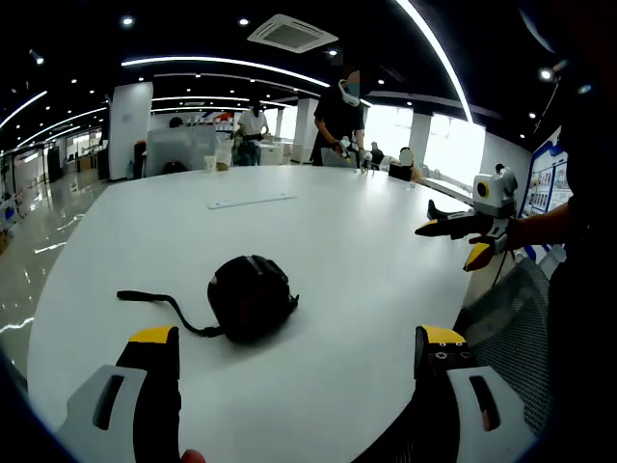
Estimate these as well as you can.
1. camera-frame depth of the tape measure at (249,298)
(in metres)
0.177 metres
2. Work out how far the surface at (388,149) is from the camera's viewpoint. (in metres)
5.280 metres
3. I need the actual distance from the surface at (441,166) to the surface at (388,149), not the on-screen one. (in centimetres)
168.2 centimetres
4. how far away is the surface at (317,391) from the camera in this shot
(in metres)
0.161 metres
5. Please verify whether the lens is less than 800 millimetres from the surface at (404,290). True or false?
True
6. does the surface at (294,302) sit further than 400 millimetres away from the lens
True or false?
False
